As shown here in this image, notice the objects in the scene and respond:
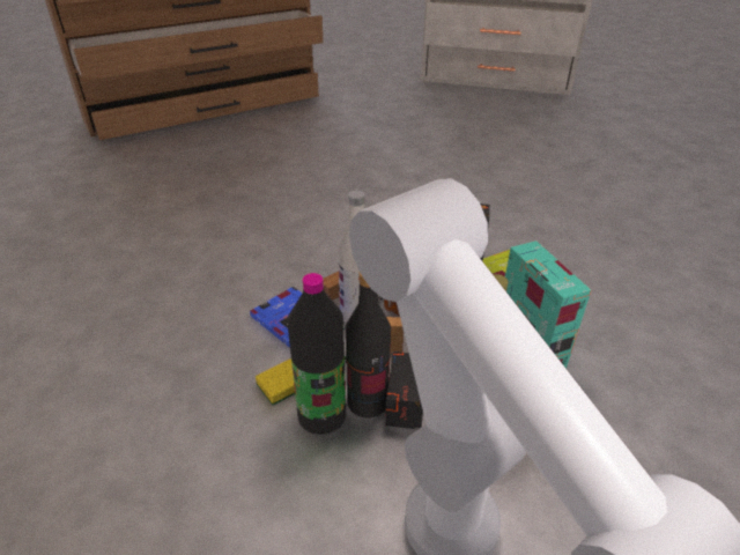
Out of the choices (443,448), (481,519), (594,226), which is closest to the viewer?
(443,448)

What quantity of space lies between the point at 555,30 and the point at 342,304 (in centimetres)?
146.3

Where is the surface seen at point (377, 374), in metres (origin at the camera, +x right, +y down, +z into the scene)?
(0.013, 0.162, 0.959)

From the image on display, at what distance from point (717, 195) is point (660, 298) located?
586 millimetres

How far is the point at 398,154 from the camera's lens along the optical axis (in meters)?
1.861

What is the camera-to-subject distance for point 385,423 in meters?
1.007

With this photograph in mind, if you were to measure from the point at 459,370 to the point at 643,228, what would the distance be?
1088 mm

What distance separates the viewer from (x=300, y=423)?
101.1 centimetres

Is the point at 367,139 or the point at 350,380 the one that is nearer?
the point at 350,380

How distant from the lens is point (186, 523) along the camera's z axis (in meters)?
0.867

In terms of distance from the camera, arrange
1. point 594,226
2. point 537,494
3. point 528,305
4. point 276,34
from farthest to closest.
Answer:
point 276,34, point 594,226, point 528,305, point 537,494

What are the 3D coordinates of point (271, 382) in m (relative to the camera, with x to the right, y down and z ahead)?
(-0.183, 0.194, 1.057)

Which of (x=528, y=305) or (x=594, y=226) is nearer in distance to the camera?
(x=528, y=305)

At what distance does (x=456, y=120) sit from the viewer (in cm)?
208.0

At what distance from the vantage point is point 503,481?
3.042 ft

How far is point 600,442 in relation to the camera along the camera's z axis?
53.3 cm

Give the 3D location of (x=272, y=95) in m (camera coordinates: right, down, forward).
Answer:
(-0.363, -0.677, 2.121)

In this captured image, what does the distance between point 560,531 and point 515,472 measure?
0.365 feet

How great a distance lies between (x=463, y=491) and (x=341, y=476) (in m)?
0.306

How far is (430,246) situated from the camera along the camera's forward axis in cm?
59.5

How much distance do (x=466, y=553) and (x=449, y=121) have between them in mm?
1595

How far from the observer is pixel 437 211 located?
24.04 inches

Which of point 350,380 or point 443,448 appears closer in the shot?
point 443,448
